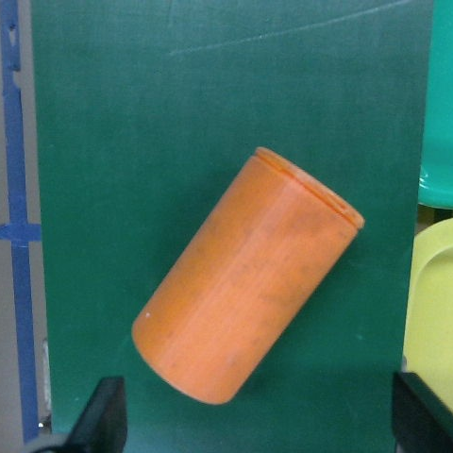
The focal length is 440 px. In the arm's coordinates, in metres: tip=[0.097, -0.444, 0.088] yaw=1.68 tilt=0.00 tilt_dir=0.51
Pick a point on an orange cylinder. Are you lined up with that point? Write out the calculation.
Orange cylinder: at (276, 231)
Where the gripper would land: (251, 357)
Gap right in the picture ≈ 0.006 m
Gap up in the picture ≈ 0.059 m
Picture right, in the arm's axes = (cos(yaw), sin(yaw)) = (cos(1.68), sin(1.68)) = (-0.109, 0.994)
Picture up, in the arm's axes = (-sin(yaw), cos(yaw)) = (-0.994, -0.109)
Move = gap right × picture right + gap up × picture up = 0.006 × (-0.109, 0.994) + 0.059 × (-0.994, -0.109) = (-0.059, 0.000) m
Target = tip + move = (0.097, -0.444) + (-0.059, 0.000) = (0.038, -0.444) m
Length of the move = √((-0.059)² + 0.000²) = 0.059 m
Lined up (within 0.02 m)? 0.059 ≥ 0.02, so no
